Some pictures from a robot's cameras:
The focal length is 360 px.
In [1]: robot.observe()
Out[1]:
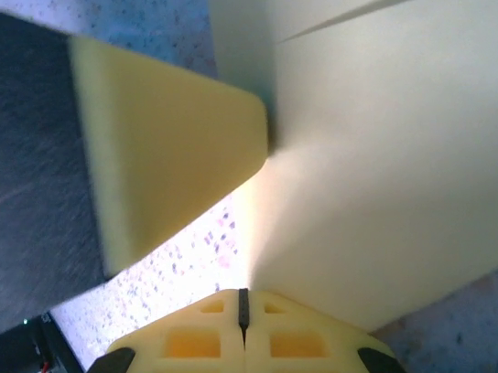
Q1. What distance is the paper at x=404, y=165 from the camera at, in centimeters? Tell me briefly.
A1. Roughly 6.0 centimeters from the viewpoint.

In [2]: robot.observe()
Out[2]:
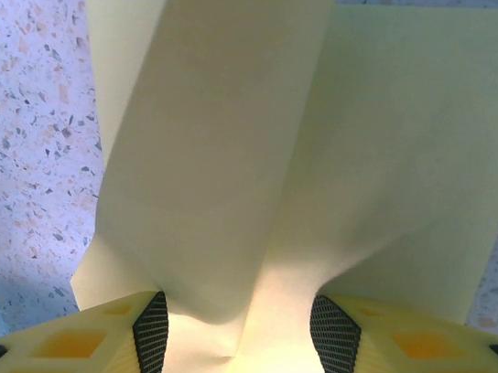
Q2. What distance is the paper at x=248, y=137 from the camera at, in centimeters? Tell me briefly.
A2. Maybe 8.0 centimeters.

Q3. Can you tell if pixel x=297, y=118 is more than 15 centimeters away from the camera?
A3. No.

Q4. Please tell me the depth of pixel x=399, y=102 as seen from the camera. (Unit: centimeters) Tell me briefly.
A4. 6.7 centimeters from the camera.

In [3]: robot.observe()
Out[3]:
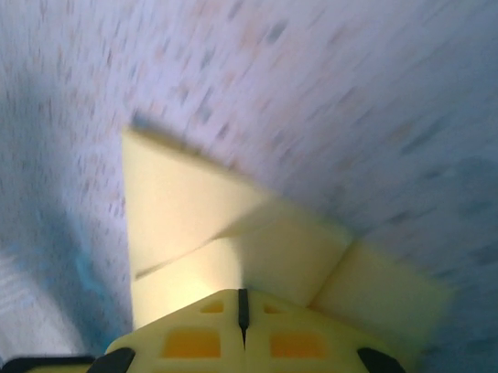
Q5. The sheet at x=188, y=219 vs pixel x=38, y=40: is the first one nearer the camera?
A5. Yes.

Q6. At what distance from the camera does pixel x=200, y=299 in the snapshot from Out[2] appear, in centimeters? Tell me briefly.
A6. Looks like 10.2 centimeters.

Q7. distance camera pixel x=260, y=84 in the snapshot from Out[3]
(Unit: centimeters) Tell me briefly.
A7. Looks like 7.5 centimeters.

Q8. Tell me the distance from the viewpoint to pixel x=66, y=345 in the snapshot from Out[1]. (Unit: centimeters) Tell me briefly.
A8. Close to 32.3 centimeters.

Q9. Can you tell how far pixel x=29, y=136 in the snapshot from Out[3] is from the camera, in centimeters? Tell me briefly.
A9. About 17.9 centimeters.

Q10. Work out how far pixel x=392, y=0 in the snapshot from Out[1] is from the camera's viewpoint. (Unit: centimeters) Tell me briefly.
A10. Looks like 5.4 centimeters.

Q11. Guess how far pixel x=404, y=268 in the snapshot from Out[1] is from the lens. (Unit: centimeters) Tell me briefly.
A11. Roughly 6.5 centimeters.

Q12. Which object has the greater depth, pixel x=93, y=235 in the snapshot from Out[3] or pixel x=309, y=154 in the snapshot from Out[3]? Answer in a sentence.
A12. It would be pixel x=93, y=235 in the snapshot from Out[3].

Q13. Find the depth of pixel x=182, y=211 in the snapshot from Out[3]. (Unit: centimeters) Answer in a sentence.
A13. I'd say 10.4 centimeters.

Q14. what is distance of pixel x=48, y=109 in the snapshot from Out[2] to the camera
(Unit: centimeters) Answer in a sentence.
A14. Pixel x=48, y=109 in the snapshot from Out[2] sits about 10.1 centimeters away.

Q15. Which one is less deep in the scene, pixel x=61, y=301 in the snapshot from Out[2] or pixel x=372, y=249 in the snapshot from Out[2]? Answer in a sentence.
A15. Pixel x=372, y=249 in the snapshot from Out[2] is nearer.

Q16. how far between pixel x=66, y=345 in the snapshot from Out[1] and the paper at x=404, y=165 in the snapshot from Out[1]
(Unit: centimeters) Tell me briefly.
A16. About 35.8 centimeters, straight-line.

